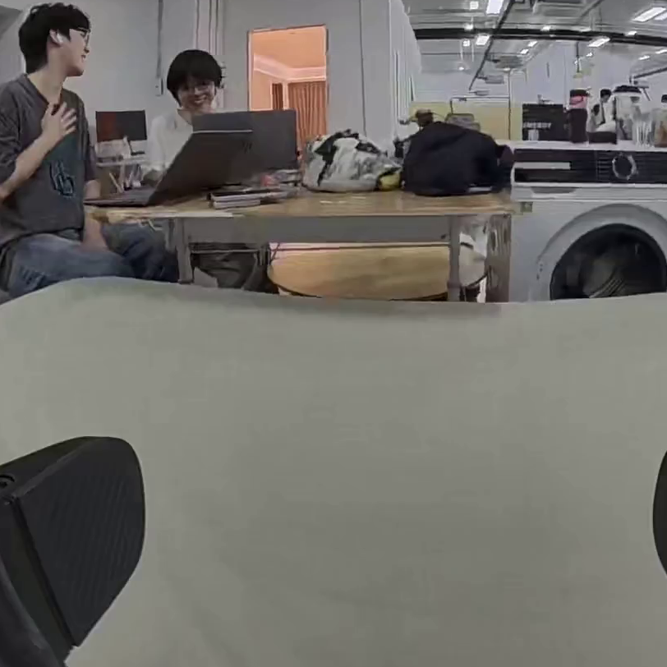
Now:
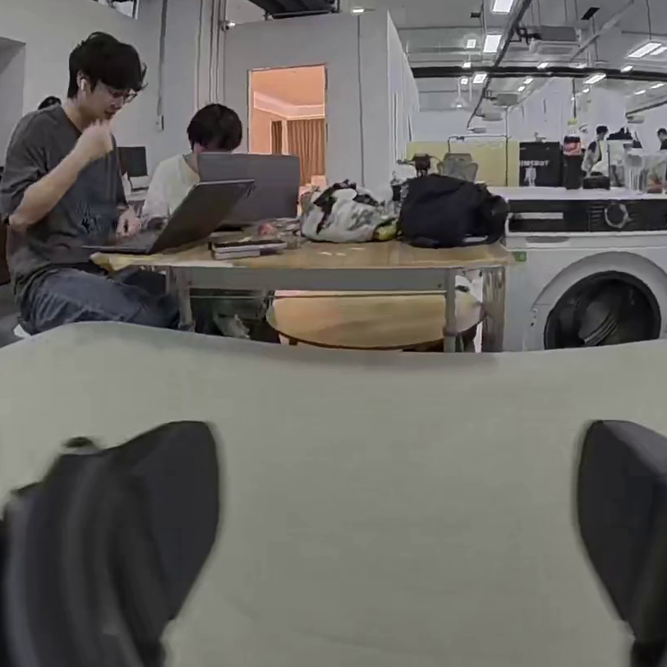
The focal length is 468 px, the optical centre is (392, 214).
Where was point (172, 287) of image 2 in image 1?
[171, 241]
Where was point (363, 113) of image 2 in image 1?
[364, 75]
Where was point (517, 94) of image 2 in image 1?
[520, 57]
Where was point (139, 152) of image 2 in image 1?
[138, 116]
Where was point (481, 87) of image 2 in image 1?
[484, 49]
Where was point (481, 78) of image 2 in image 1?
[484, 40]
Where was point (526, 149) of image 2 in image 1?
[529, 111]
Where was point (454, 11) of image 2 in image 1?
out of view
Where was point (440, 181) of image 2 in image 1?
[444, 128]
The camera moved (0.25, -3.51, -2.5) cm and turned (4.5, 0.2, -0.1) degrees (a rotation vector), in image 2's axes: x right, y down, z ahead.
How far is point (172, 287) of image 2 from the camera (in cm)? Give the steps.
In image 1: (171, 241)
Lens distortion: too large to triangulate
Estimated depth ~ 126.3 cm
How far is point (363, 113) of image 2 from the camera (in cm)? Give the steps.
In image 1: (364, 75)
Lens distortion: small
Without the rotation = (364, 75) rotated by (-4.5, -0.2, 0.1) degrees = (363, 114)
Disparity in y = 114 - 113 = 1 px, too small to triangulate
Estimated depth ~ 603.2 cm
